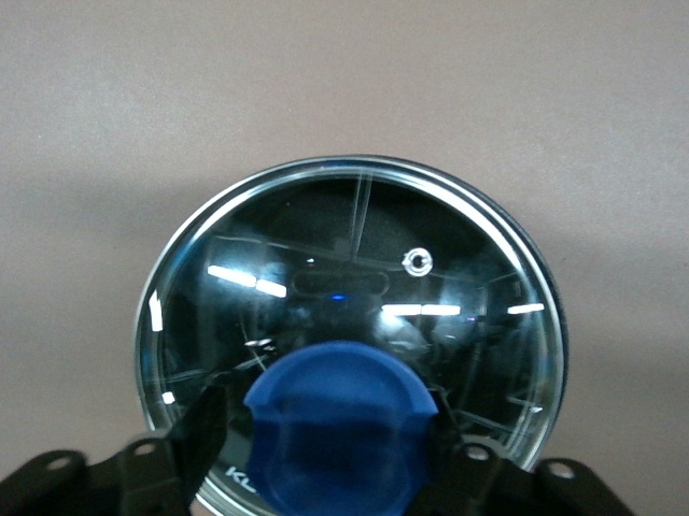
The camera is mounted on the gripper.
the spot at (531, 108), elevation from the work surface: 0.0 cm.
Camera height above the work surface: 24.3 cm.
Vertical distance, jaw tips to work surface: 9.2 cm.
